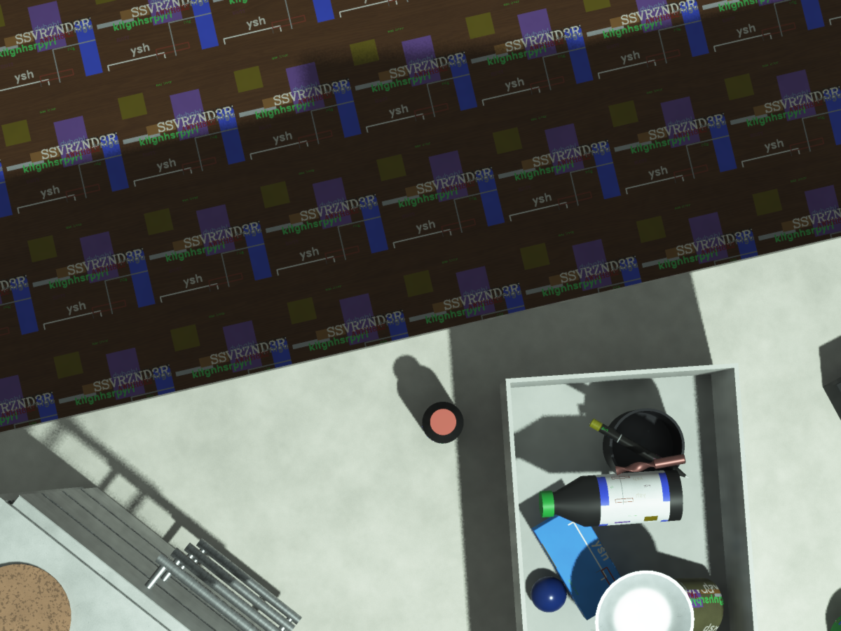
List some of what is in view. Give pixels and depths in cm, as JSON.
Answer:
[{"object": "bottle", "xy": [617, 498], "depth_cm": 269.4}, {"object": "ball", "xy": [549, 594], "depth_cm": 281.7}]

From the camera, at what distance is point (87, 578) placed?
229.3cm

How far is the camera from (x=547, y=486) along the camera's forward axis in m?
2.867

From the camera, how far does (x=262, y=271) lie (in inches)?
141.98

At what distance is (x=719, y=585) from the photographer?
2860 mm

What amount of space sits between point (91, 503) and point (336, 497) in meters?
0.332

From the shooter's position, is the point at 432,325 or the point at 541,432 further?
the point at 432,325

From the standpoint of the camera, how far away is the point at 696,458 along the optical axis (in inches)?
112.95

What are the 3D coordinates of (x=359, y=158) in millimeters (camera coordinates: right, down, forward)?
(-93, -238, 3616)

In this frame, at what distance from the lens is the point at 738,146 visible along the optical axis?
361.6cm

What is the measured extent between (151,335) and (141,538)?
0.925 metres

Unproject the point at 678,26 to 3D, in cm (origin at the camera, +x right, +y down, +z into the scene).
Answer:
(39.2, -43.9, 362.7)

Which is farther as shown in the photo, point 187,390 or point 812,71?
point 812,71

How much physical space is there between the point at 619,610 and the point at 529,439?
261 mm

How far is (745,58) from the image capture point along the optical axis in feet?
11.889

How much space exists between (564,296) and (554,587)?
0.860 meters

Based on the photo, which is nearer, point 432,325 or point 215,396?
point 215,396

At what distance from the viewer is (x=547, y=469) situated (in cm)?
286.9
